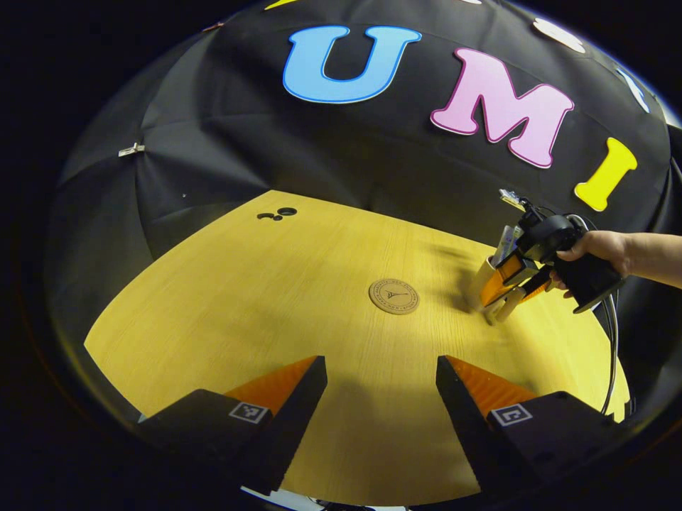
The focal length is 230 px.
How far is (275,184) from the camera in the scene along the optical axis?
2.148ft

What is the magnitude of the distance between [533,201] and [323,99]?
2.120 feet

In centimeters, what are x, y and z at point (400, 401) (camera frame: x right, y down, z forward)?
(6.1, 19.5, 21.0)

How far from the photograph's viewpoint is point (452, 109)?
0.379 metres

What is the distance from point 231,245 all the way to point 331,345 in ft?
0.986

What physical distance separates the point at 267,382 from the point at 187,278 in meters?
0.317

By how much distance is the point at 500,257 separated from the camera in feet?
1.052

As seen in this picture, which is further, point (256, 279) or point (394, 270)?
point (394, 270)

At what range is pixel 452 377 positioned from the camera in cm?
10.4

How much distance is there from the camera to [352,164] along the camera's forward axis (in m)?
0.561

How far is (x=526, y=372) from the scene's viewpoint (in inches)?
8.90

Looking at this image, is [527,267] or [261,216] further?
[261,216]

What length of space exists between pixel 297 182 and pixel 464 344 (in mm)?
622

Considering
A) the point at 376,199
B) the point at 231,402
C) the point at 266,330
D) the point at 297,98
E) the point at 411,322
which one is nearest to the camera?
the point at 231,402

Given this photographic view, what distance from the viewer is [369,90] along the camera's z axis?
394 millimetres

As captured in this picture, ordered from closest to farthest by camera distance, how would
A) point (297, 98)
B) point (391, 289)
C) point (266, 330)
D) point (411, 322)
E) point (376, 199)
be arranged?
point (266, 330), point (411, 322), point (391, 289), point (297, 98), point (376, 199)

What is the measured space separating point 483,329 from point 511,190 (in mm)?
445

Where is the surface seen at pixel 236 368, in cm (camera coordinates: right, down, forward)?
(-13.3, 14.9, 22.3)

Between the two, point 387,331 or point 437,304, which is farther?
point 437,304

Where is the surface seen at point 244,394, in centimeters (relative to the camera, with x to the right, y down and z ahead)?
(-5.5, 8.0, 9.1)

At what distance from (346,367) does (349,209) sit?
0.499 m

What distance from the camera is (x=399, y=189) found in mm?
579

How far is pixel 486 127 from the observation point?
15.01 inches
